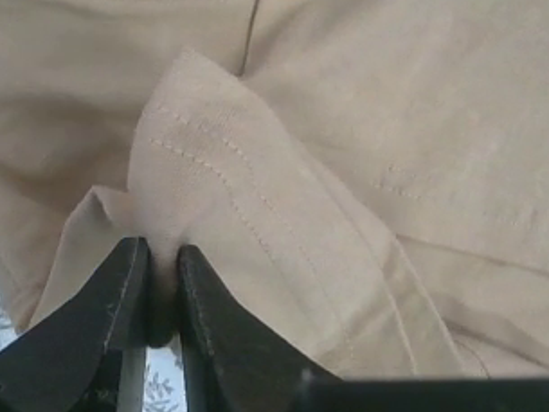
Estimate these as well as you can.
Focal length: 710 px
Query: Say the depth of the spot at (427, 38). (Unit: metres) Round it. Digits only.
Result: 0.25
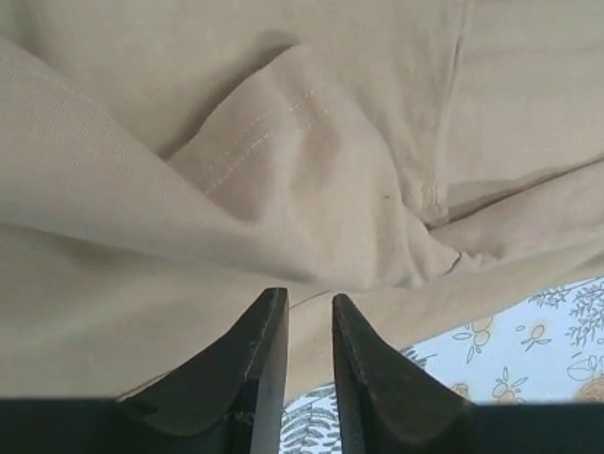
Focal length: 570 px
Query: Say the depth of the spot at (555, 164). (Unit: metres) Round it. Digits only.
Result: 0.26
